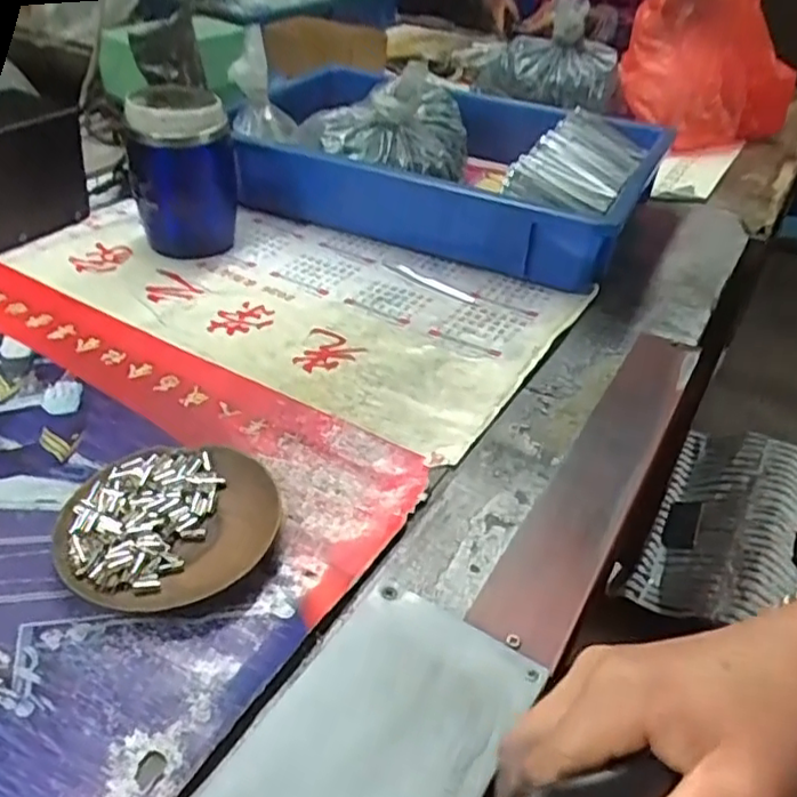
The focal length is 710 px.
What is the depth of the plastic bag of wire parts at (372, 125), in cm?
72.7
